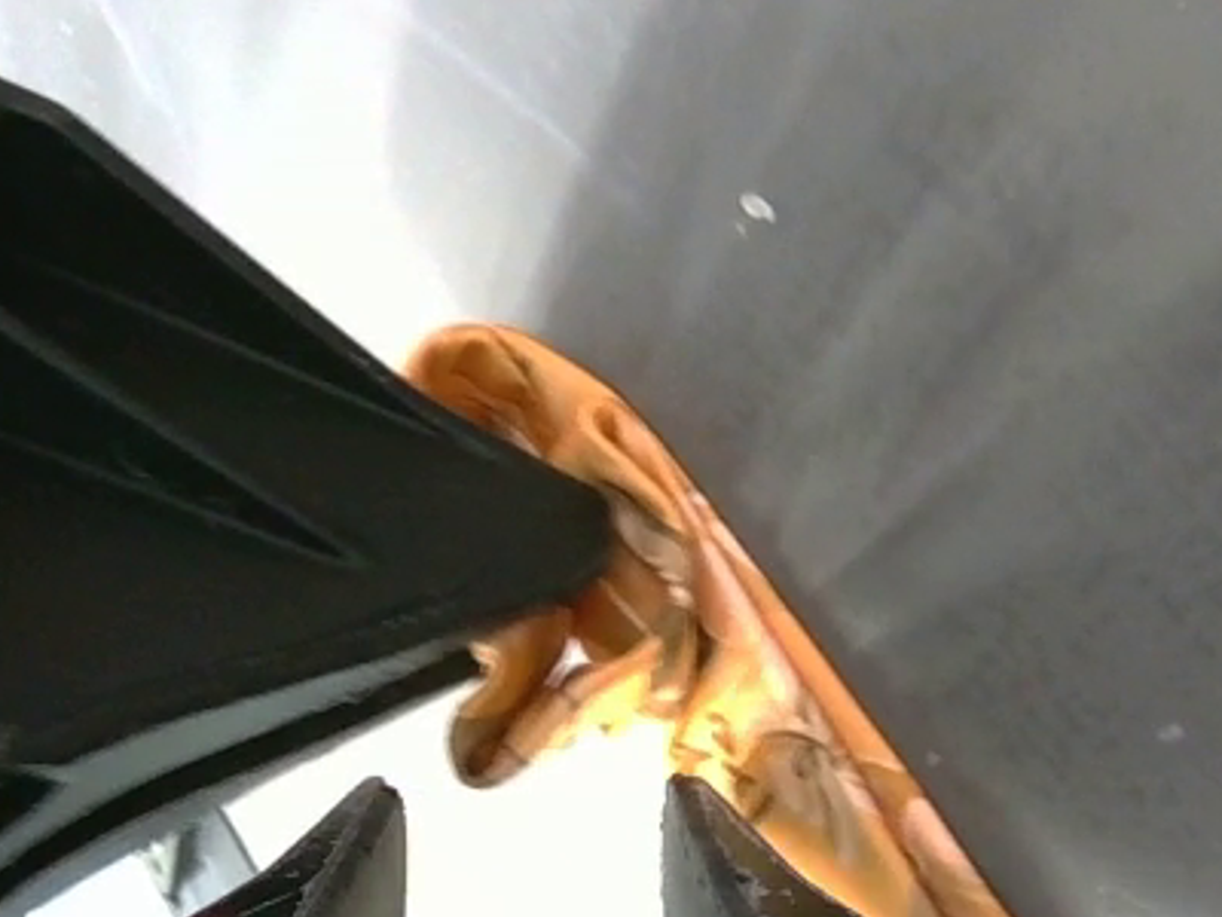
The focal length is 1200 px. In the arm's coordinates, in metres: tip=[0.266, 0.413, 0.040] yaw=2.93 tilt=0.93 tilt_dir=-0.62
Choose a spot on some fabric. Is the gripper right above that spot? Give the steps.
Fabric: at (682, 643)
Spot straight below the gripper: (652, 739)
Offset right in the picture ≈ 0.007 m
Offset up in the picture ≈ 0.020 m
Picture right, in the arm's axes = (cos(yaw), sin(yaw)) = (cos(2.93), sin(2.93)) = (-0.978, 0.210)
Picture up, in the arm's axes = (-sin(yaw), cos(yaw)) = (-0.210, -0.978)
Move = offset right · picture right + offset up · picture up = 0.007 · (-0.978, 0.210) + 0.020 · (-0.210, -0.978) = (-0.011, -0.018) m
Goal = tip + move = (0.266, 0.413) + (-0.011, -0.018) = (0.255, 0.395) m
Distance to move = √((-0.011)² + (-0.018)²) = 0.021 m
Lined up (within 0.02 m)? 0.021 ≥ 0.02, so no
